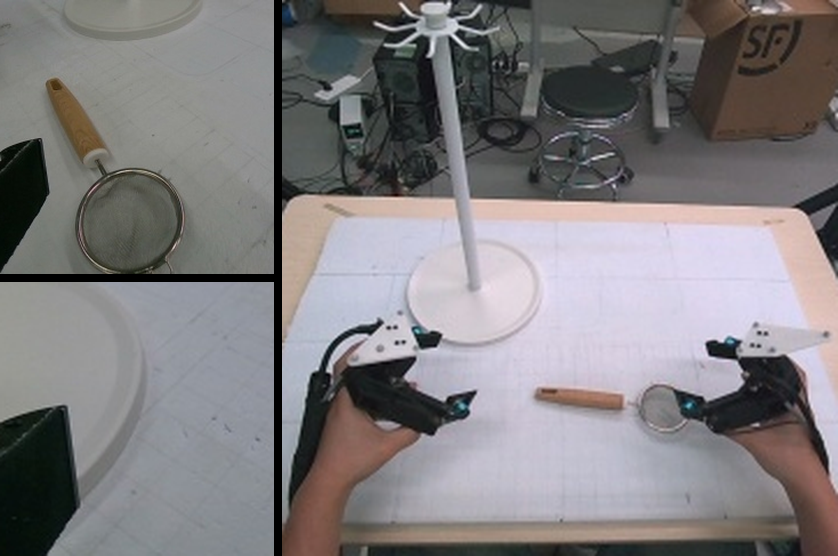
**How far does the camera sit from the surface at (106, 464)?**
Around 214 millimeters.

**Is the surface at (19, 534) nearer than 30 millimeters to the camera or not? Reply YES or NO.**
NO.

**Let me know the depth of the surface at (112, 488).**
Around 210 millimeters.

**Given the surface at (184, 352) and the surface at (231, 464), return the one farther from the camera.**
The surface at (184, 352).

